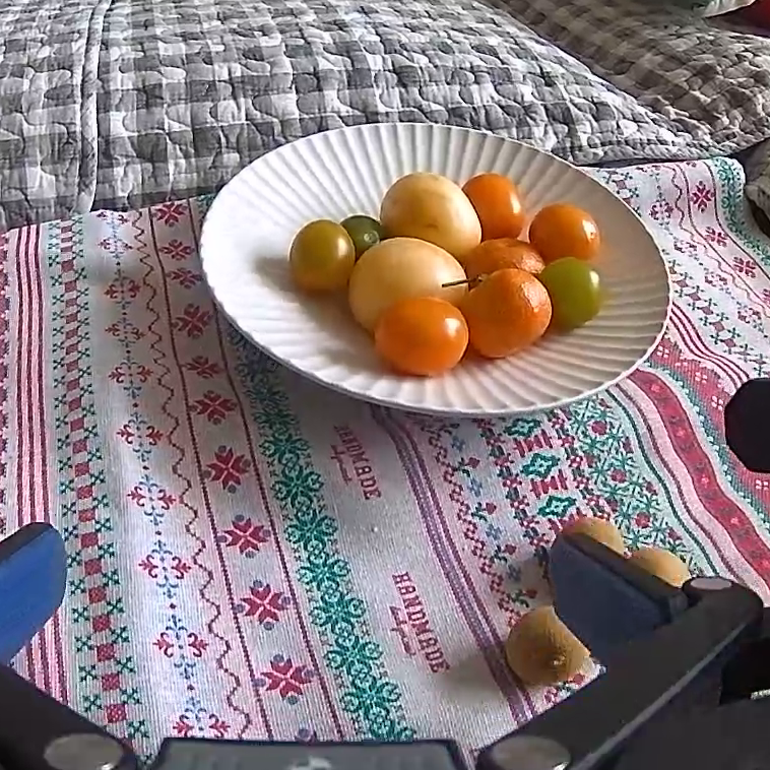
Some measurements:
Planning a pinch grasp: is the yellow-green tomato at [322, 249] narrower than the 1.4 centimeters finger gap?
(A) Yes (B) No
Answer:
B
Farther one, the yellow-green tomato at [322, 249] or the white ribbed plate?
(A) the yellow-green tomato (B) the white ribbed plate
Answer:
B
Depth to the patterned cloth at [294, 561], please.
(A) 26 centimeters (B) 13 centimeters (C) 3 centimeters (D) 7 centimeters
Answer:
A
